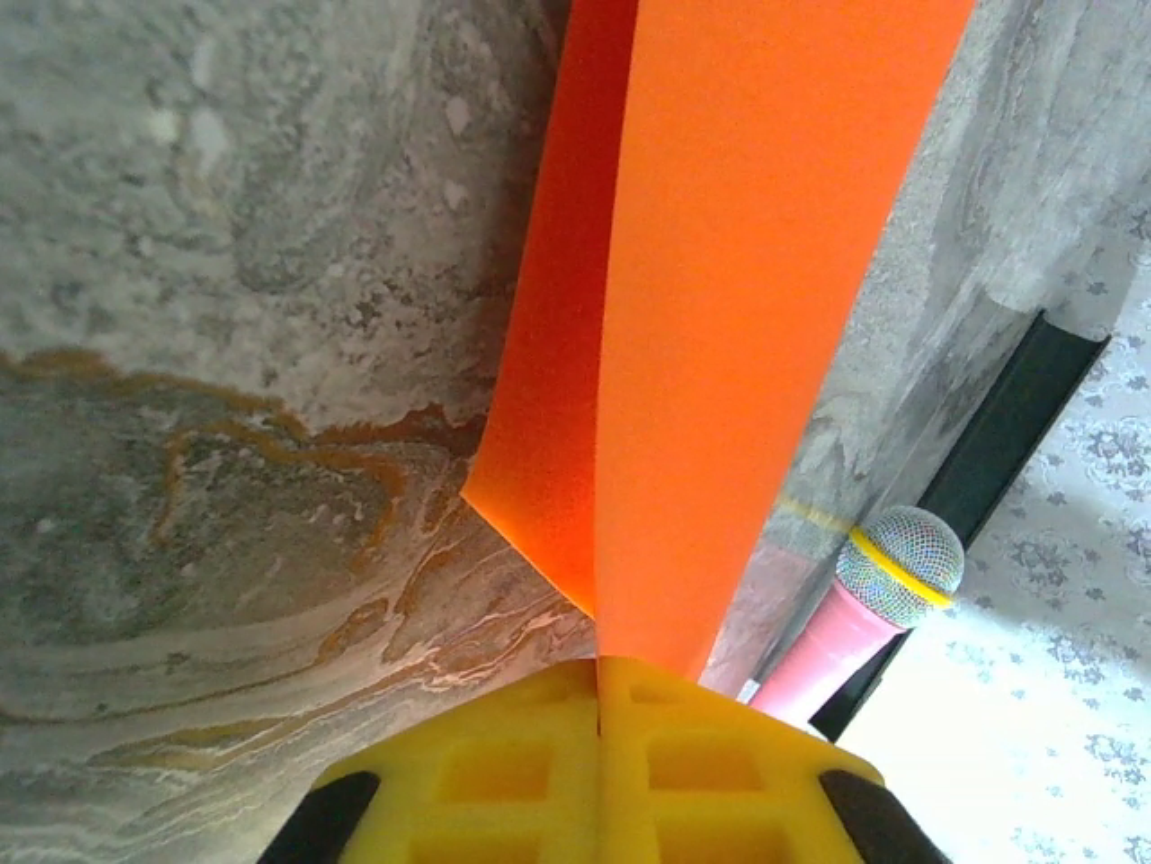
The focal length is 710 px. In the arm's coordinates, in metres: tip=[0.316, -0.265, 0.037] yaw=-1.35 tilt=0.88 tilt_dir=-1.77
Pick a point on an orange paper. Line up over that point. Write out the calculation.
Orange paper: pixel (705, 233)
Where the gripper would land: (476, 596)
Gap right in the picture ≈ 0.035 m
Gap up in the picture ≈ 0.048 m
Picture right, in the arm's axes = (cos(yaw), sin(yaw)) = (cos(-1.35), sin(-1.35)) = (0.219, -0.976)
Picture up, in the arm's axes = (-sin(yaw), cos(yaw)) = (0.976, 0.219)
Move = gap right × picture right + gap up × picture up = 0.035 × (0.219, -0.976) + 0.048 × (0.976, 0.219) = (0.055, -0.024) m
Goal = tip + move = (0.316, -0.265) + (0.055, -0.024) = (0.371, -0.289) m
Distance to move = √(0.055² + (-0.024)²) = 0.060 m
Lined up to begin with (within 0.02 m)? 0.060 ≥ 0.02, so no
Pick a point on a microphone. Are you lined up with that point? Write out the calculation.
Microphone: pixel (901, 562)
Where the gripper would land: (476, 596)
Gap right in the picture ≈ 0.194 m
Gap up in the picture ≈ -0.166 m, ignoring height (the point only appears above the landing spot because of the viewpoint)
Picture right, in the arm's axes = (cos(yaw), sin(yaw)) = (cos(-1.35), sin(-1.35)) = (0.219, -0.976)
Picture up, in the arm's axes = (-sin(yaw), cos(yaw)) = (0.976, 0.219)
Move = gap right × picture right + gap up × picture up = 0.194 × (0.219, -0.976) + (-0.166) × (0.976, 0.219) = (-0.120, -0.226) m
Goal = tip + move = (0.316, -0.265) + (-0.120, -0.226) = (0.196, -0.491) m
Distance to move = √((-0.120)² + (-0.226)²) = 0.256 m
Lined up (within 0.02 m)? 0.256 ≥ 0.02, so no
